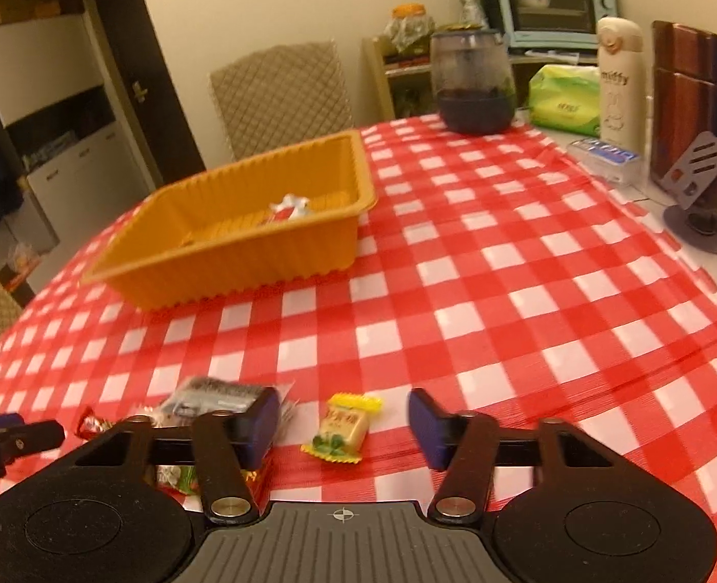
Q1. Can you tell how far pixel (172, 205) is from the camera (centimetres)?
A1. 43.6 centimetres

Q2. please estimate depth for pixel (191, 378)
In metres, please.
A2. 0.231 metres

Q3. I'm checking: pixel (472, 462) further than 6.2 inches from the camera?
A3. No

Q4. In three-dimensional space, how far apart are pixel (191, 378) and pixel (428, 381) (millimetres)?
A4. 151 millimetres

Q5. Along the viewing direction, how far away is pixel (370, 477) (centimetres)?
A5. 17.5 centimetres

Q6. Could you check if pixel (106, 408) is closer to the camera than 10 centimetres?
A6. No

